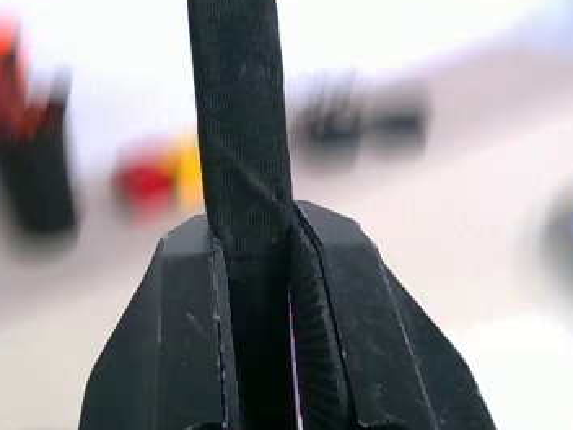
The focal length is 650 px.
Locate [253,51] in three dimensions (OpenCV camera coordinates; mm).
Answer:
(-5, -23, 90)

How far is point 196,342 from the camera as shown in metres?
0.067

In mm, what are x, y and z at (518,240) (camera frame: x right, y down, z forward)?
(170, 18, 510)

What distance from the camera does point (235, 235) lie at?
9.2 cm

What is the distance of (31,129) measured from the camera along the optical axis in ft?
1.554

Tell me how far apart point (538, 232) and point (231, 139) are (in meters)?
0.469

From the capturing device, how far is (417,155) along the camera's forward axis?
64.0 centimetres

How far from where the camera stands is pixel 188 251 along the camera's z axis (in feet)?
0.276

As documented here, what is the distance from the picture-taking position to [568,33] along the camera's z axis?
0.991 meters

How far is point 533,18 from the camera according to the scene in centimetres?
93.5

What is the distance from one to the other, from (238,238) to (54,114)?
1.450ft

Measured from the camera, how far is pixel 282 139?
93 millimetres

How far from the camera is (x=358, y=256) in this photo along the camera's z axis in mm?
85

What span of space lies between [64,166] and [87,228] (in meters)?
0.070

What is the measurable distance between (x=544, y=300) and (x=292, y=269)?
396 mm

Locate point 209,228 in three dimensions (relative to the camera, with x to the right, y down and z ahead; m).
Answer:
(-0.011, 0.002, 0.093)
